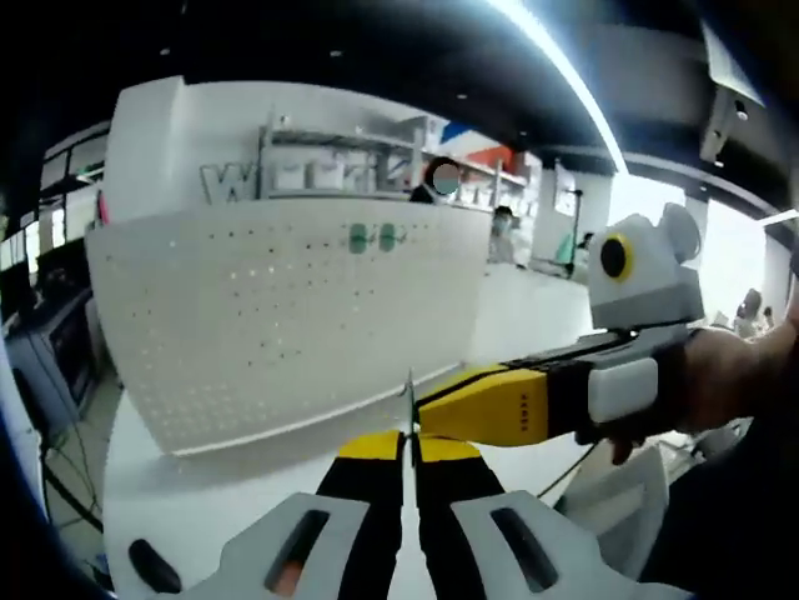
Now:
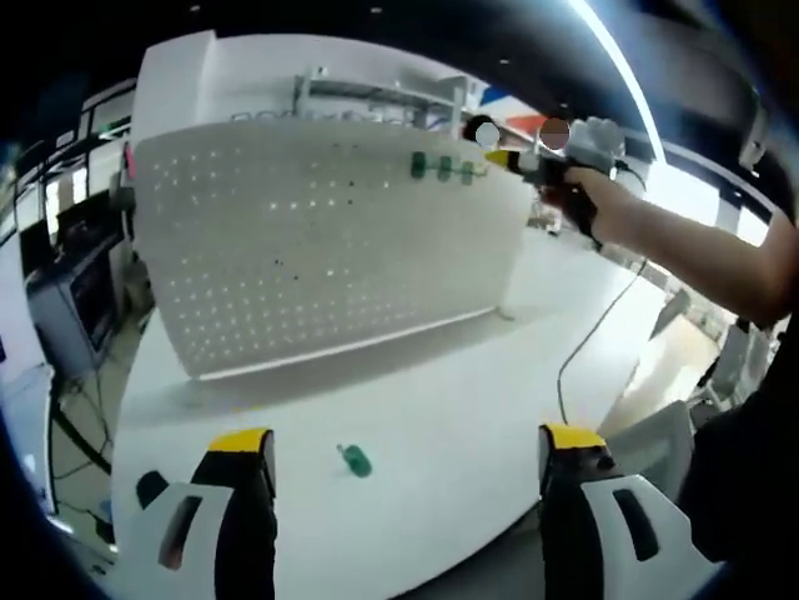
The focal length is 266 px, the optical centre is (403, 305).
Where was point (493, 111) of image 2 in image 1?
[454, 149]
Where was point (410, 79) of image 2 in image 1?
[370, 122]
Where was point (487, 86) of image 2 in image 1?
[447, 123]
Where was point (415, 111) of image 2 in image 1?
[377, 156]
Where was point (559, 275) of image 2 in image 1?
[527, 313]
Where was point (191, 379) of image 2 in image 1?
[166, 454]
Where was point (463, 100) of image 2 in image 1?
[423, 140]
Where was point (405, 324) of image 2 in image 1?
[366, 393]
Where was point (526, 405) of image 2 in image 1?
[493, 463]
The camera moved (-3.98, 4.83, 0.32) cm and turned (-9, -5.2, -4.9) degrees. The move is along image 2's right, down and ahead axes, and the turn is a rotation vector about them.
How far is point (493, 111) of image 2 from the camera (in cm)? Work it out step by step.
Match in image 1: (454, 149)
Lens distortion: too large to triangulate
Depth by eye ≈ 297.9 cm
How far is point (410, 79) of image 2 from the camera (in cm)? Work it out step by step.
Match in image 1: (370, 122)
Lens distortion: too large to triangulate
Depth by eye ≈ 227.6 cm
